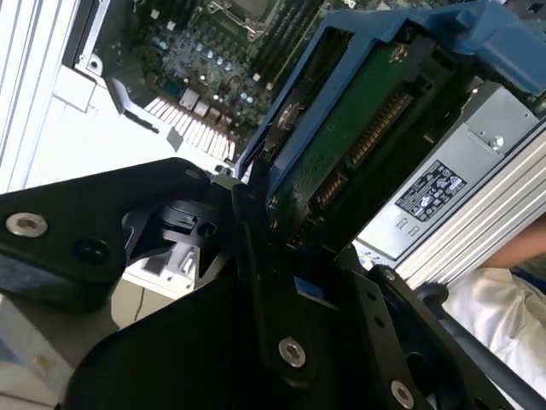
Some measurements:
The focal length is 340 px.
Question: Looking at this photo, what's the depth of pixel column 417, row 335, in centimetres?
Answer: 10.4 centimetres

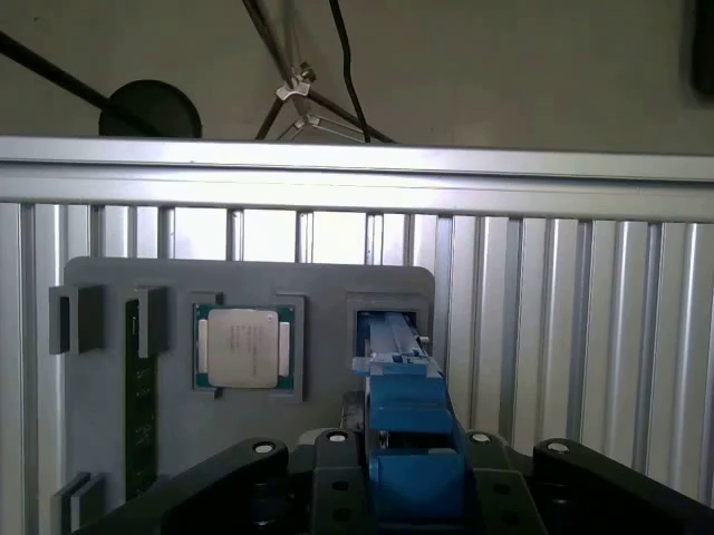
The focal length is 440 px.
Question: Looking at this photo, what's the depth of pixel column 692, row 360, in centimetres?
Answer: 25.7 centimetres

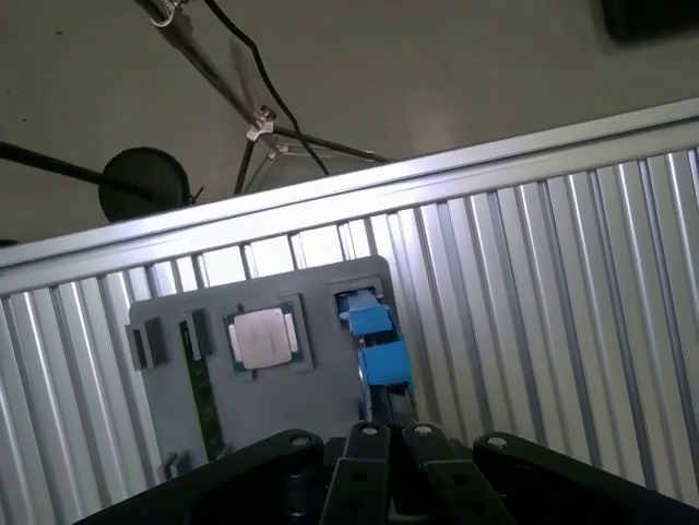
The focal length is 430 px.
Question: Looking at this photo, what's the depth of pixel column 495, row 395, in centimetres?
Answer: 34.4 centimetres

